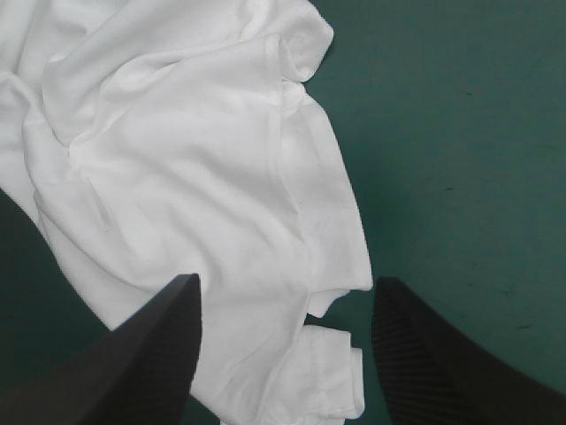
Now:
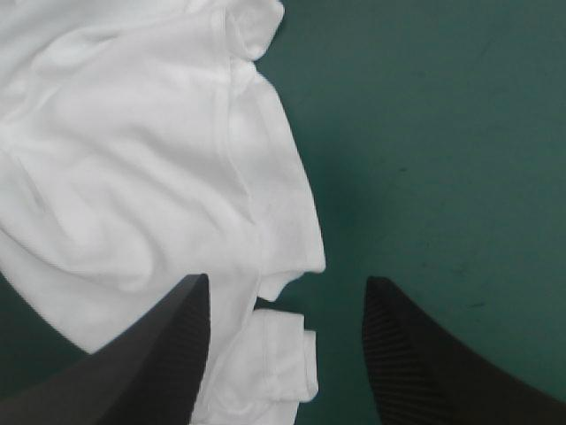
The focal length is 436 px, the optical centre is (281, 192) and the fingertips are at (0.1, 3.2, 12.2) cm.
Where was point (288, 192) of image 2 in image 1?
[336, 211]
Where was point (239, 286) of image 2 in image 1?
[289, 302]
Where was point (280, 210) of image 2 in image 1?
[328, 228]
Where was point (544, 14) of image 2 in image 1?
out of view
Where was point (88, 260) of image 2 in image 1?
[151, 274]
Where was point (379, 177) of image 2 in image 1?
[425, 195]
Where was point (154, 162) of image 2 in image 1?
[211, 182]
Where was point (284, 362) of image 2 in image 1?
[332, 378]
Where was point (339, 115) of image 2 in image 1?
[386, 135]
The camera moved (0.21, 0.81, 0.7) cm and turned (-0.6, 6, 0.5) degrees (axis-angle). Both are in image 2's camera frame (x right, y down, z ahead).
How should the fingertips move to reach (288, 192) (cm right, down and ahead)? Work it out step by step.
Same point in image 1: (336, 211)
Lens distortion: small
With the camera's turn undone = (336, 211) rotated by (0.6, -6, -0.5) degrees = (290, 206)
Parallax in y = 206 − 192 = 14 px
Pixels from centre = 206 − 192 = 14 px
Depth = (focal length × move down − pixels from centre × move ahead) / parallax = (436 × 0.81 − 14 × 0.7) / 14 = (353.16 − 9.8) / 14 = 343.36 / 14 = 24.5 cm
Right of the camera = (x − centre x) × depth / focal length = (288 − 281) × 24.5 / 436 = 0.4 cm
Down from the camera = (y − centre y) × depth / focal length = (192 − 192) × 24.5 / 436 = 0.0 cm
Offset = (right, down, depth) − fingertips = (0.4, 0.0, 24.5) − (0.1, 3.2, 12.2) = (0.3, -3.2, 12.3) cm
Between the fingers? no
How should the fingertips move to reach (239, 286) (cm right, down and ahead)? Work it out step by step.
Same point in image 1: (289, 302)
Lens distortion: small, but the parallax is too slight for a reliable depth
Estimated depth ≈ 26.0 cm
Right of the camera = (x − centre x) × depth / focal length = (239 − 281) × 26.0 / 436 = -2.5 cm
Down from the camera = (y − centre y) × depth / focal length = (286 − 192) × 26.0 / 436 = 5.6 cm
Offset = (right, down, depth) − fingertips = (-2.5, 5.6, 26.0) − (0.1, 3.2, 12.2) = (-2.6, 2.4, 13.8) cm
Between the fingers? no
